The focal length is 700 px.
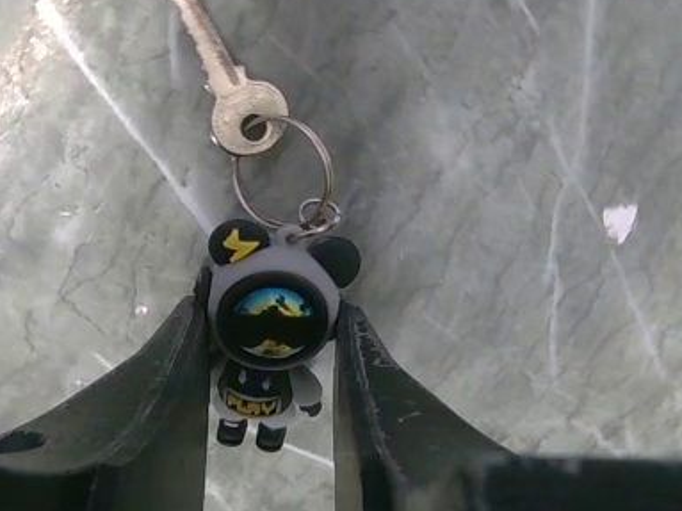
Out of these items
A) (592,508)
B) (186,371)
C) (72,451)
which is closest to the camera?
(592,508)

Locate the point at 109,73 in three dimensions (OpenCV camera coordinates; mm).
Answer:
(-44, -34, 129)

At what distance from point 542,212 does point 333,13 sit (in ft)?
0.208

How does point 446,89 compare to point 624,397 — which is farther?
point 624,397

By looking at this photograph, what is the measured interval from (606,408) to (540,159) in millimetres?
73

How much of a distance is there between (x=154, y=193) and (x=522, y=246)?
0.268 feet

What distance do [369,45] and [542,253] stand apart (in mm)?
62

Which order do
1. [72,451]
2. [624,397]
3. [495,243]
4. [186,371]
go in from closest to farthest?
[72,451] < [186,371] < [495,243] < [624,397]

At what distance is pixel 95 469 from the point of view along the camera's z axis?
0.203 ft

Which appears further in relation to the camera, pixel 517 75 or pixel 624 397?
pixel 624 397

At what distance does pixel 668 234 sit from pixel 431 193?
5.8 cm

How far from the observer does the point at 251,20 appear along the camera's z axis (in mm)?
129

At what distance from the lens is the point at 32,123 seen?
131 millimetres

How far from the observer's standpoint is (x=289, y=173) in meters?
0.143

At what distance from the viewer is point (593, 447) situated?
189 mm

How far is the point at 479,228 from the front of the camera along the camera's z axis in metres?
0.155

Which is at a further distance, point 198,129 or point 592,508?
point 198,129

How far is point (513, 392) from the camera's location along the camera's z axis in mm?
176

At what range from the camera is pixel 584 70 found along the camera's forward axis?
14.3 cm

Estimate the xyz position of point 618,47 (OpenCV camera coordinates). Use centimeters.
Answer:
(5.6, -4.2, 14.2)

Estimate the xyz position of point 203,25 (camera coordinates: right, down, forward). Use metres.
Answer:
(-0.026, -0.043, 0.128)

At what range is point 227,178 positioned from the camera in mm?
142
